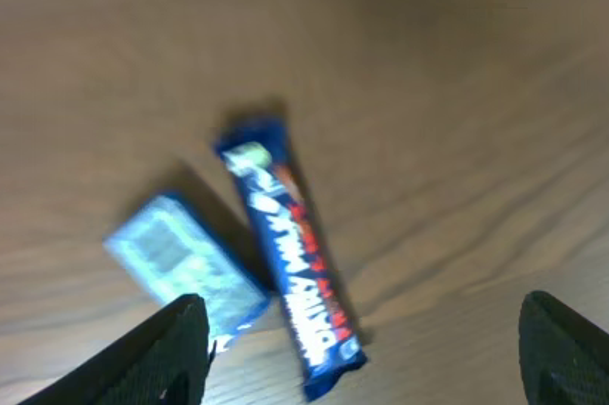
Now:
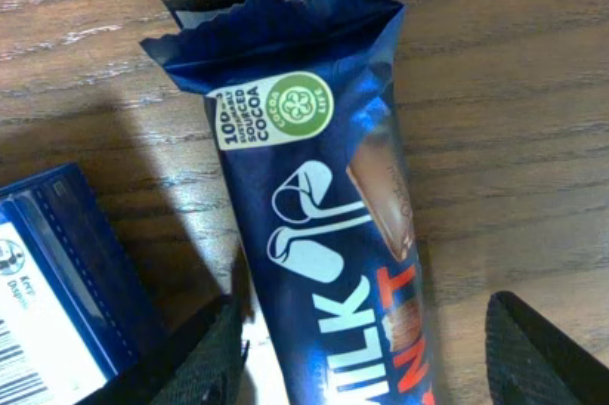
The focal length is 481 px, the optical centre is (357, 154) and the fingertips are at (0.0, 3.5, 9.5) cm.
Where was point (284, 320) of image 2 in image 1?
[261, 228]
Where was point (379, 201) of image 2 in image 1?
[288, 184]
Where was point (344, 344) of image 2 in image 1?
[282, 234]
